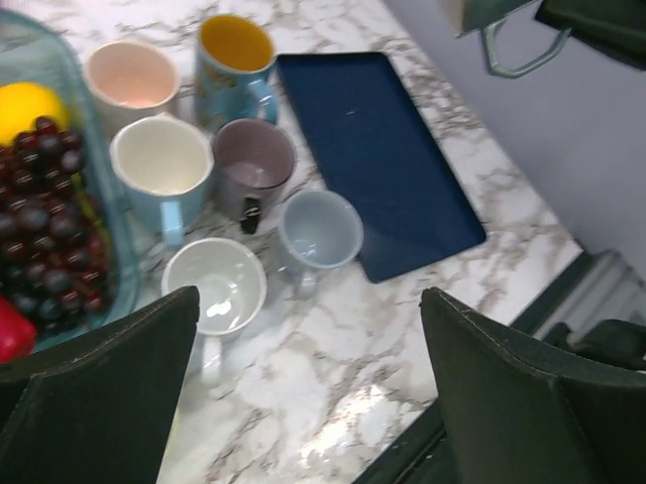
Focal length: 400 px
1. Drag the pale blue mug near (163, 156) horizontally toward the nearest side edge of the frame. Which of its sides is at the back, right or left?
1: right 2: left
1
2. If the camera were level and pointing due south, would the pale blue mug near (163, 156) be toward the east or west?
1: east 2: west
1
